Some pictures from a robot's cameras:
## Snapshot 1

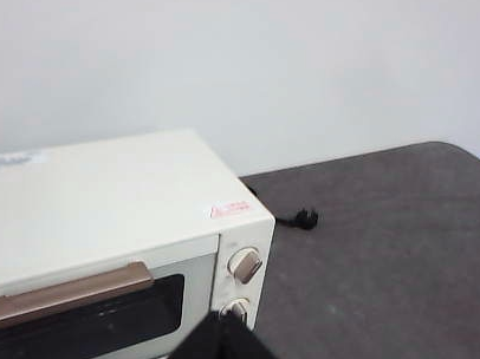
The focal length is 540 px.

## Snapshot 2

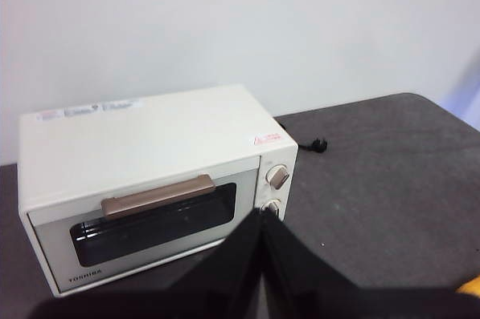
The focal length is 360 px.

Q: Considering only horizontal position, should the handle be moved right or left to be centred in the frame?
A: right
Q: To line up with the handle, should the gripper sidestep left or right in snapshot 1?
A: left
